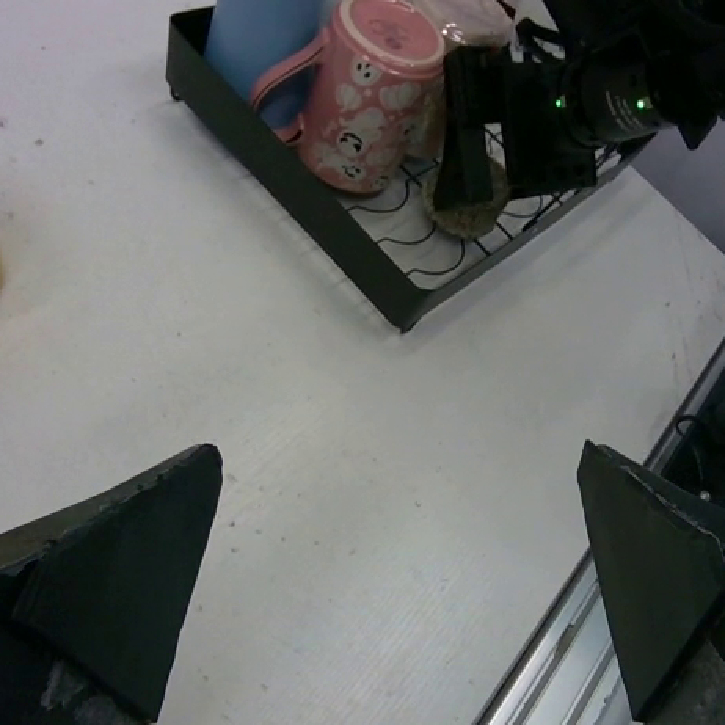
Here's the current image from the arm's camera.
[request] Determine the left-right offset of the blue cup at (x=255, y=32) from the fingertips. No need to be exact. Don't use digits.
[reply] Four inches to the left
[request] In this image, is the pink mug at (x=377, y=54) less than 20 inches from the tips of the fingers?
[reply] Yep
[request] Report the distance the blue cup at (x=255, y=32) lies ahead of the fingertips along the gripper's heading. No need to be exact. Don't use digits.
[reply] Fifteen inches
